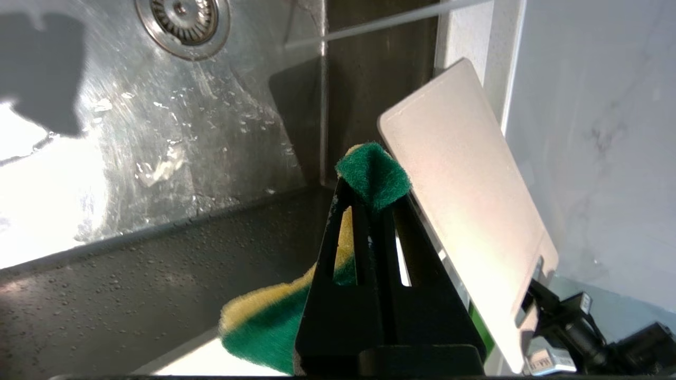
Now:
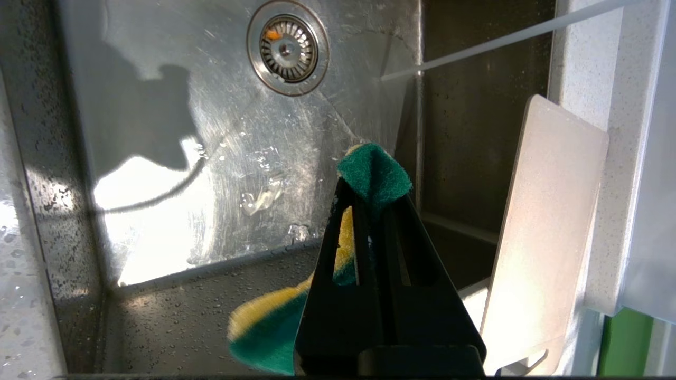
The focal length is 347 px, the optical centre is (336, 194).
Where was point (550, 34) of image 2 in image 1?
[436, 18]
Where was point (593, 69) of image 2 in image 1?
[471, 53]
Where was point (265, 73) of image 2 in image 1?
[158, 32]
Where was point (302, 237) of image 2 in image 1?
[207, 208]
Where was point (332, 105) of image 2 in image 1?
[235, 73]
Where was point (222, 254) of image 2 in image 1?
[117, 228]
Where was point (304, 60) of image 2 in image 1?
[203, 22]
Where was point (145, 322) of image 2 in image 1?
[24, 307]
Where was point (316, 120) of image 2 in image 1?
[218, 87]
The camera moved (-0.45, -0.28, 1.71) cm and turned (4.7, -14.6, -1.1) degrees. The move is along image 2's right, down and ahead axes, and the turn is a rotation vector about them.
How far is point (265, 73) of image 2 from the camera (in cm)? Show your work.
In image 1: (158, 32)
Lens distortion: small
With the camera's turn undone = (158, 32) rotated by (-4.7, 14.6, 1.1) degrees = (265, 75)
Disparity in y = 75 - 73 = 2 px, too small to triangulate
Depth ≈ 43.1 cm
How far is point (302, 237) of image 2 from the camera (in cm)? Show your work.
In image 1: (207, 208)
Lens distortion: small
With the camera's turn undone = (207, 208) rotated by (-4.7, 14.6, 1.1) degrees = (300, 234)
Disparity in y = 234 - 237 = -3 px, too small to triangulate
Depth ≈ 48.5 cm
